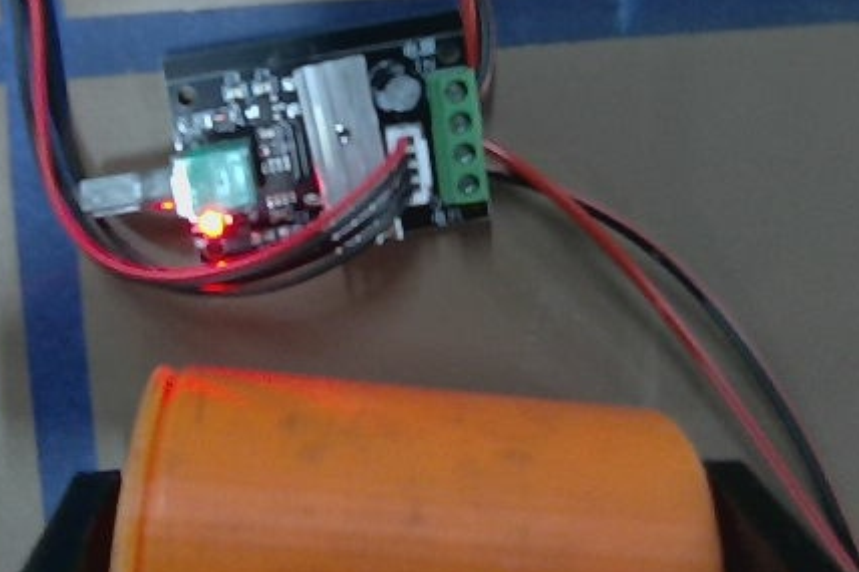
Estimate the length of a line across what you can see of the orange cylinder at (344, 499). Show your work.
True size ≈ 7.2 cm
Endpoints: (119, 499), (713, 499)
Apparent size = 713 - 119 = 594 px
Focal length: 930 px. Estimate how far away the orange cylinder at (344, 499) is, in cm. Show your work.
Distance = focal length · true size / apparent size = 930 · 7.2 / 594 = 11.3 cm
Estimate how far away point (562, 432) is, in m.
0.118
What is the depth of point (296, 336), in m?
0.163
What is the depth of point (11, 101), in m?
0.157
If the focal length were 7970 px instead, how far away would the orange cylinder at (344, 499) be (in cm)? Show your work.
Distance = focal length · true size / apparent size = 7970 · 7.2 / 594 = 96.6 cm
